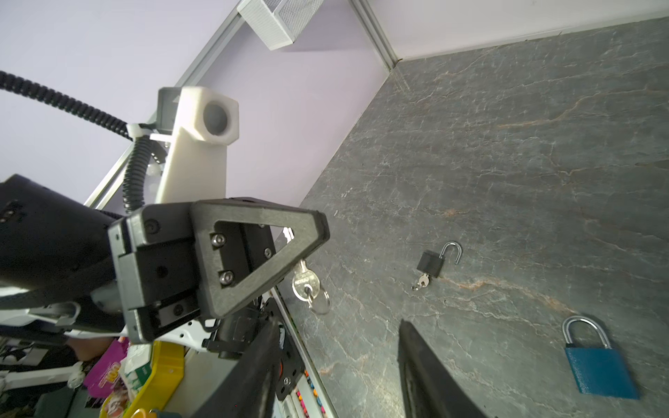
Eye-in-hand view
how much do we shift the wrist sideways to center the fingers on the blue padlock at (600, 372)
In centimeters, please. Right: 23.9 cm
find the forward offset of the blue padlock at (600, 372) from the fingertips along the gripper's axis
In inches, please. 2.4 in
